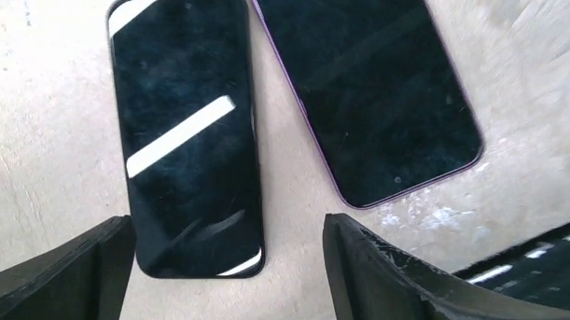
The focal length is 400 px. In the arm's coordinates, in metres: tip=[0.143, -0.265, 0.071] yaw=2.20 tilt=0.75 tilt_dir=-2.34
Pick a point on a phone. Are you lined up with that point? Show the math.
Phone: at (342, 11)
Where the gripper would land, going straight down: (252, 194)
Offset right in the picture ≈ 0.042 m
Offset up in the picture ≈ 0.087 m
Picture right, in the arm's axes = (cos(yaw), sin(yaw)) = (cos(2.20), sin(2.20)) = (-0.589, 0.808)
Picture up, in the arm's axes = (-sin(yaw), cos(yaw)) = (-0.808, -0.589)
Move = offset right × picture right + offset up × picture up = 0.042 × (-0.589, 0.808) + 0.087 × (-0.808, -0.589) = (-0.095, -0.017) m
Goal = tip + move = (0.143, -0.265) + (-0.095, -0.017) = (0.048, -0.282) m
Distance to move = √((-0.095)² + (-0.017)²) = 0.097 m
Lined up (within 0.02 m)? 0.097 ≥ 0.02, so no
